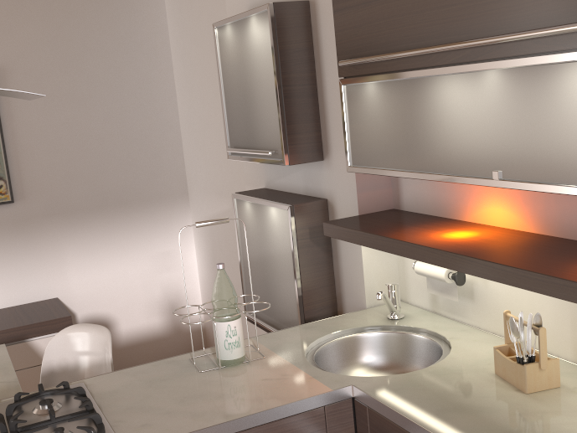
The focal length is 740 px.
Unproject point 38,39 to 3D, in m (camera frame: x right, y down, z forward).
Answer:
(-1.50, -1.06, 4.44)

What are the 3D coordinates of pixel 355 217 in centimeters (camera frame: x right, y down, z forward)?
(24, 0, 266)

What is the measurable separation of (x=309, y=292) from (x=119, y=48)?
2.50 m

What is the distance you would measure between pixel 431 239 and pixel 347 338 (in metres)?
0.53

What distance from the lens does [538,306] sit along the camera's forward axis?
2.16 m

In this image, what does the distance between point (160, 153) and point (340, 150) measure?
7.71ft

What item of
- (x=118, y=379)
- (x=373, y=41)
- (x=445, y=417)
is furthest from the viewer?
(x=118, y=379)

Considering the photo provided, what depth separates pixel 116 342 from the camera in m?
4.85

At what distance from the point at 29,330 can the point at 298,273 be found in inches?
76.4

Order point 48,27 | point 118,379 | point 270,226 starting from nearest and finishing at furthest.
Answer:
point 118,379, point 270,226, point 48,27

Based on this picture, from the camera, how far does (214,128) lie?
4.31 metres

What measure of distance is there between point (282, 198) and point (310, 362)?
903 mm

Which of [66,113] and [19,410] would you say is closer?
[19,410]

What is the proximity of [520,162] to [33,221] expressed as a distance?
11.6 ft

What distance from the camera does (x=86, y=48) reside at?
457 centimetres

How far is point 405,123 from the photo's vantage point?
81.6 inches

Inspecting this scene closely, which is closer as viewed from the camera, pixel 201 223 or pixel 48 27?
pixel 201 223

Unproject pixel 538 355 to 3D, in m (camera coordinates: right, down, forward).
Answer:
(0.67, 0.37, 1.99)

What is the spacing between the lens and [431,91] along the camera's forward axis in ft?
6.38

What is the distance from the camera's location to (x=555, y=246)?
6.37 ft

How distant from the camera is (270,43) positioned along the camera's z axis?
9.05 ft

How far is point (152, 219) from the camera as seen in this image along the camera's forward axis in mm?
4868

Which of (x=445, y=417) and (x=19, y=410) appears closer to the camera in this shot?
(x=445, y=417)
